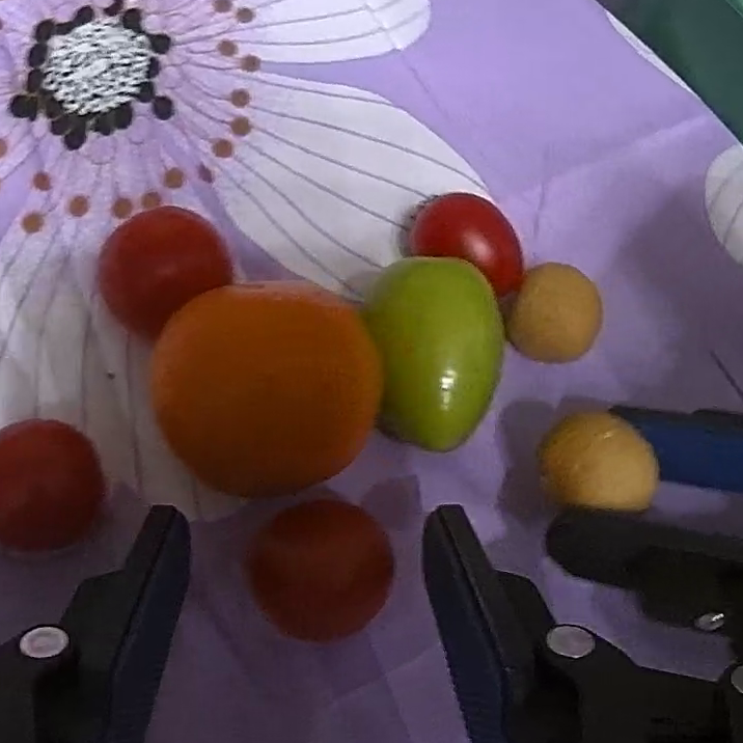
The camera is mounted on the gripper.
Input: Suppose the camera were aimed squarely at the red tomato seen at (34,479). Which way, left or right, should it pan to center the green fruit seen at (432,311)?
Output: right
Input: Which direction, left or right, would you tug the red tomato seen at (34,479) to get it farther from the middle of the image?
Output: left
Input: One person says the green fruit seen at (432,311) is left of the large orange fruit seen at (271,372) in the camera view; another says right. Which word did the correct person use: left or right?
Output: right
